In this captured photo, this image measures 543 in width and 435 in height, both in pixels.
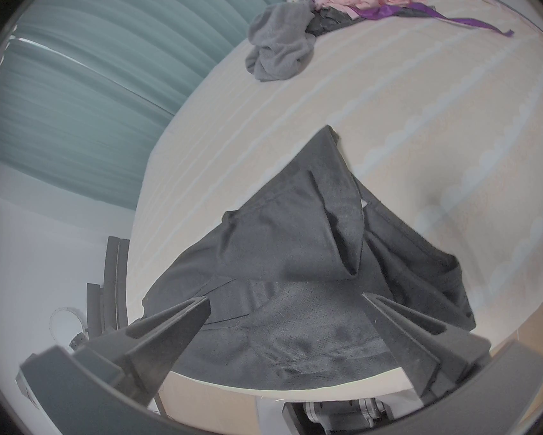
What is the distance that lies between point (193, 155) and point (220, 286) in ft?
1.243

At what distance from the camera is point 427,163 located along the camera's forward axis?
0.352 ft

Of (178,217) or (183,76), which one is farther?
(183,76)

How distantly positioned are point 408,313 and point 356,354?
8.1 cm

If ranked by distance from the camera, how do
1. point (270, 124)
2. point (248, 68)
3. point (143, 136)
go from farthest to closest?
point (143, 136), point (248, 68), point (270, 124)

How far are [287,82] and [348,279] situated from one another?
0.335m

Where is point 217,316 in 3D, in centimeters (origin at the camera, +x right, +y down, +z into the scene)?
(-7.8, 14.0, 20.8)

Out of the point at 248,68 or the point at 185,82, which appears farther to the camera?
the point at 185,82

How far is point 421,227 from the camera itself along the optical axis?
0.103m

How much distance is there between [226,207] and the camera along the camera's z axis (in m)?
0.260

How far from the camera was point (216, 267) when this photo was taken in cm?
22.5

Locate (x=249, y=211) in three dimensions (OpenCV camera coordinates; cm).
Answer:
(-2.9, -0.8, 21.4)

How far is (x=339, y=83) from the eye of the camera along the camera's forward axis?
18.6 centimetres

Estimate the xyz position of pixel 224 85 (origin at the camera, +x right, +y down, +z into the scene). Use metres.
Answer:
(-0.177, -0.478, 0.491)

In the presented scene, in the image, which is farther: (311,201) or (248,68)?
(248,68)

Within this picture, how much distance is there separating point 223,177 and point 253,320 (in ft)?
0.772

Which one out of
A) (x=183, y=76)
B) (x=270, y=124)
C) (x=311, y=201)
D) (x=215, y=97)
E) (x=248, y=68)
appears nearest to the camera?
(x=311, y=201)

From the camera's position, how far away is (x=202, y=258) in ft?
0.857

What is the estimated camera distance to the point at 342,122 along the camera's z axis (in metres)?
0.171

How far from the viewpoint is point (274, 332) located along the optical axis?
0.139 meters

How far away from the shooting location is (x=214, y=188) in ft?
0.985

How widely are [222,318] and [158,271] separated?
324 mm

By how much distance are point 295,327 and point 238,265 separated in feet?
0.316
